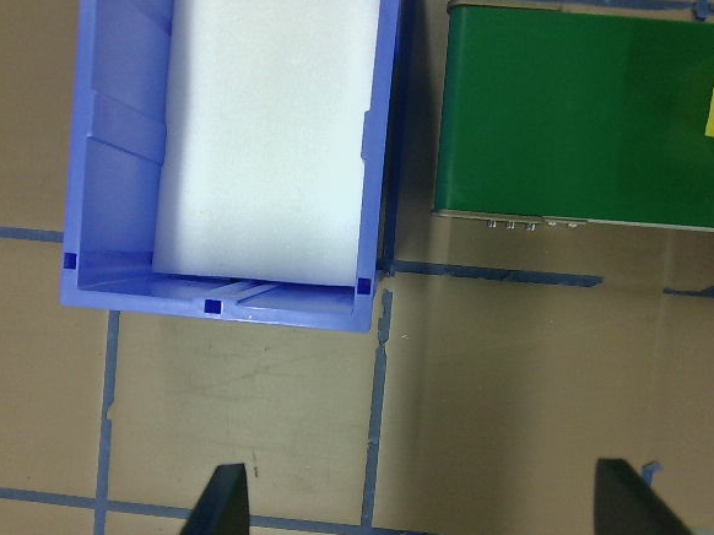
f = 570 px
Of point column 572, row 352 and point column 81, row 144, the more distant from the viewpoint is point column 572, row 352.
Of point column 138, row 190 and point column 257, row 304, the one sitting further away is point column 138, row 190.
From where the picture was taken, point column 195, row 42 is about 18 in away.
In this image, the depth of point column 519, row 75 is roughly 16 in.
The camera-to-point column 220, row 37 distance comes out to 18 in.
